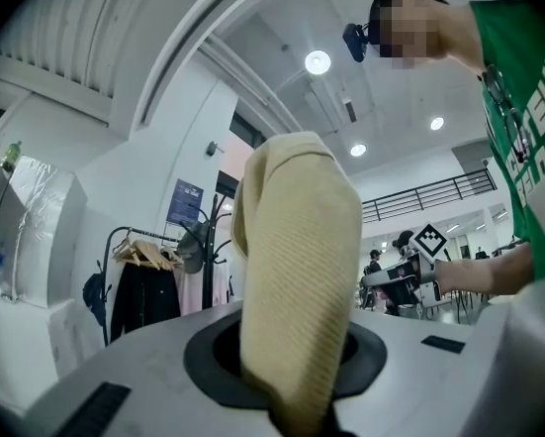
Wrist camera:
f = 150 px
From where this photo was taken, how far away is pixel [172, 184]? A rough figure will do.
About 1.32m
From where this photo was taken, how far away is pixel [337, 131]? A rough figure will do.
About 4.36m
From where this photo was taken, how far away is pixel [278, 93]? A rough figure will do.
About 3.32m
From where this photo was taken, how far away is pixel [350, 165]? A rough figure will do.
About 5.70m
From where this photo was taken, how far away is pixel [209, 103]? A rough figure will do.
About 1.97m
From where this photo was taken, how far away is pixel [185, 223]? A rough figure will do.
About 1.34m
